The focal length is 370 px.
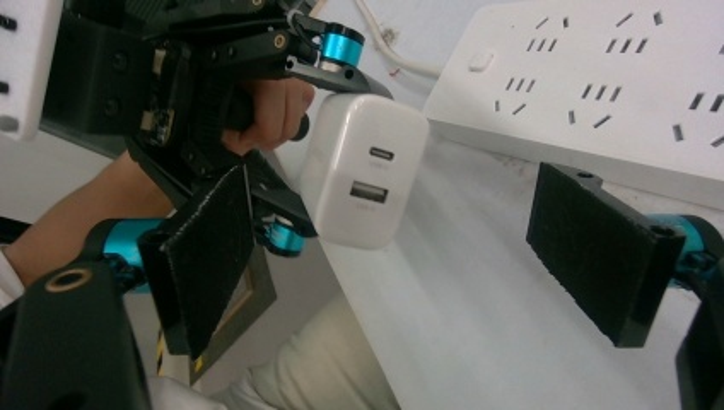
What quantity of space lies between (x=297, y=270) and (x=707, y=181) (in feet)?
4.56

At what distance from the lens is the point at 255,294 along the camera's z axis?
1571mm

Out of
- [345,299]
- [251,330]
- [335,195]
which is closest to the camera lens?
[335,195]

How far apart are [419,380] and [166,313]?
0.566 feet

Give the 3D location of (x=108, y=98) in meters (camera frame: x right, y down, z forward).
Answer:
(-0.103, -0.043, 0.151)

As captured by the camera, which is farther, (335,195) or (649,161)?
(649,161)

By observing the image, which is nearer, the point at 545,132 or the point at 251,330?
the point at 545,132

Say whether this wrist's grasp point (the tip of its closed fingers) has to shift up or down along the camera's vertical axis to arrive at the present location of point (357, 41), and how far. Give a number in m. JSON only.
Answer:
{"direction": "up", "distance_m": 0.069}

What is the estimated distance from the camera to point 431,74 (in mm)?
278

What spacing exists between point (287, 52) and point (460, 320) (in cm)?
16.3

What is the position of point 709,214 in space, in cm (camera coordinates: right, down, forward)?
(14.5, 0.4, 15.3)

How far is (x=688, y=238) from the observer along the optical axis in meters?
0.08

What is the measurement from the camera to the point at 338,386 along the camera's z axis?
1.299 ft

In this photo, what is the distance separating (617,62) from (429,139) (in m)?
0.12

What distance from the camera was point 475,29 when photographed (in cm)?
24.2

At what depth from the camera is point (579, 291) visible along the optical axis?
9.0cm

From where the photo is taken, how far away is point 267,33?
5.93 inches

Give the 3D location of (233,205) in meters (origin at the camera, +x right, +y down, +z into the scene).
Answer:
(-0.034, 0.000, 0.100)

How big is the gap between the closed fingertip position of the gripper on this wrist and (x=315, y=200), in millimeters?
27

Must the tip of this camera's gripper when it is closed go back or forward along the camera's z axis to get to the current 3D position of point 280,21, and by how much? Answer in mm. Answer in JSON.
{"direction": "forward", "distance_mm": 40}

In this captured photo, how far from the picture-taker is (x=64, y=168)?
1637mm

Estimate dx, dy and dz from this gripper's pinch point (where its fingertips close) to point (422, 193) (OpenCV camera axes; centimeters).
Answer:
(3.4, -1.4, 14.8)

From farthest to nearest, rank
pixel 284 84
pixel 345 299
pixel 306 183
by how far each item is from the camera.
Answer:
1. pixel 345 299
2. pixel 284 84
3. pixel 306 183

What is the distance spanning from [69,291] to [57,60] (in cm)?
12.0

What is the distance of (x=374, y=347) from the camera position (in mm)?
238

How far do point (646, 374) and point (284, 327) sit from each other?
135.0 cm

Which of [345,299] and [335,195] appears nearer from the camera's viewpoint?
[335,195]
